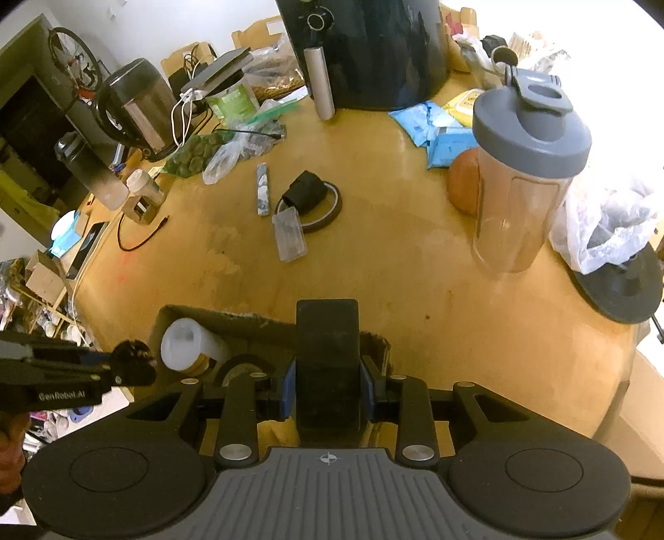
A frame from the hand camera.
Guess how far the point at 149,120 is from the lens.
approximately 57.2 cm
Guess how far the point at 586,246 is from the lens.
approximately 21.5 cm
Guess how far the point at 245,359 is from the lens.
approximately 30.0 cm
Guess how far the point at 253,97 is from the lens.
approximately 55.7 cm
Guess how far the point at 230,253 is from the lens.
approximately 40.7 cm
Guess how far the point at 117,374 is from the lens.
approximately 18.2 cm
